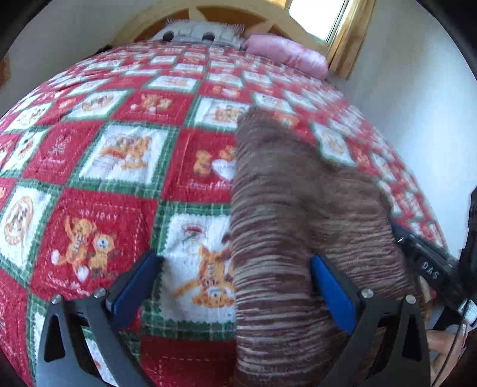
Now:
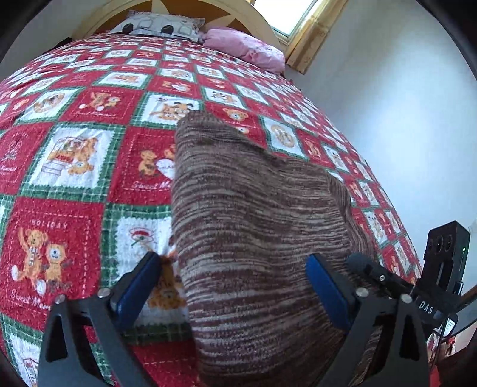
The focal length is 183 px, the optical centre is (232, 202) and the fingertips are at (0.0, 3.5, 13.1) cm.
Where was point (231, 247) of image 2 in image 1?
[291, 254]
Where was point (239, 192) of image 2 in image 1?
[299, 196]
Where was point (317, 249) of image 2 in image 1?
[365, 255]
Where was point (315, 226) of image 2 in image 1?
[365, 233]
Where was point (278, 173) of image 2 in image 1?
[333, 179]
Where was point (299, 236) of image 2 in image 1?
[347, 245]
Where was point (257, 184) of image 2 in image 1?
[314, 188]
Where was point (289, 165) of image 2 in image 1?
[343, 170]
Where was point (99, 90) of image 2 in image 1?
[150, 92]
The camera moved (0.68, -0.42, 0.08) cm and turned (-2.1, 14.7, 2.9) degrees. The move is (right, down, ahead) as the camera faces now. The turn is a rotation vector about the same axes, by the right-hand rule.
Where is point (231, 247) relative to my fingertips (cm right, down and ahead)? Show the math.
Same point in image 1: (291, 254)
Lens distortion: too large to triangulate
Estimated depth ≈ 8.7 cm
Right of the camera = (x − centre x) × depth / focal length = (231 − 232) × 8.7 / 183 = 0.0 cm
Down from the camera = (y − centre y) × depth / focal length = (247 − 202) × 8.7 / 183 = 2.1 cm
From the fingertips = (right, down, depth) − fingertips = (0.0, 2.1, 8.7) − (0.0, 3.5, 13.1) = (0.0, -1.4, -4.4) cm
Between the fingers? no
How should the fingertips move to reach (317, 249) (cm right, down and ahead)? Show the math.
Same point in image 1: (365, 255)
Lens distortion: too large to triangulate
Estimated depth ≈ 13.1 cm
Right of the camera ≈ 6.8 cm
Down from the camera ≈ 3.7 cm
From the fingertips = (right, down, depth) − fingertips = (6.8, 3.7, 13.1) − (0.0, 3.5, 13.1) = (6.8, 0.2, 0.0) cm
Between the fingers? no
